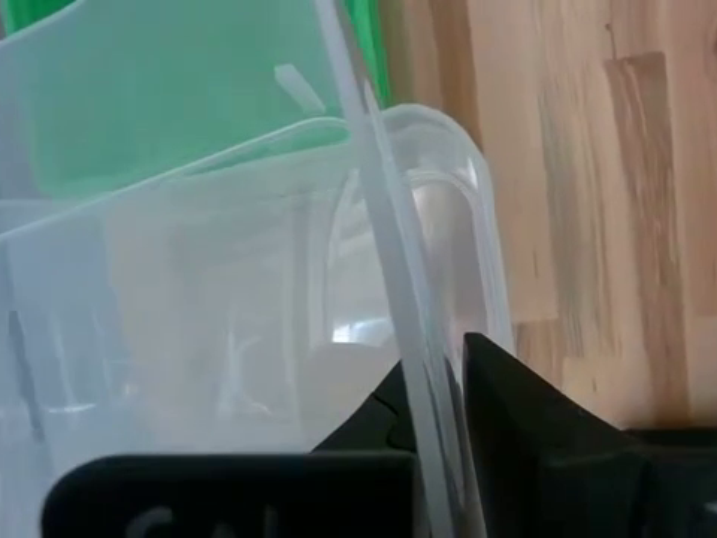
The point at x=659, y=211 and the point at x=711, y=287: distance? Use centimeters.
6.6 cm.
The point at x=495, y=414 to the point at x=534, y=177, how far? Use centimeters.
31.8 cm.
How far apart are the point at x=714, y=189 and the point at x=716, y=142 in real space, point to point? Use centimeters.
3.2 cm.
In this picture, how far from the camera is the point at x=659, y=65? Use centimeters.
32.1 cm.
